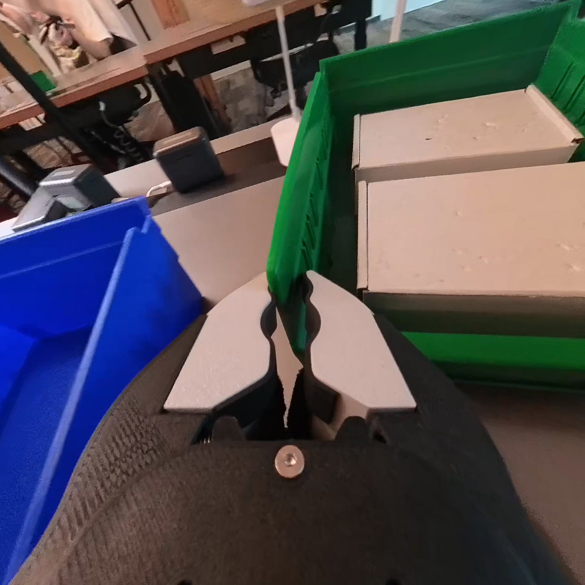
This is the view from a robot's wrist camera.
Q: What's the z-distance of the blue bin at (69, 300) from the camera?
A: about 219 mm
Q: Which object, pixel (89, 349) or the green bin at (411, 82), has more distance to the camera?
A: the green bin at (411, 82)
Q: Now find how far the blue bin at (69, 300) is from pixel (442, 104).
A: about 396 mm
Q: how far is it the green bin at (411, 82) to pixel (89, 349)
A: about 348 mm
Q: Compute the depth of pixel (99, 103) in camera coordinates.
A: about 1221 mm
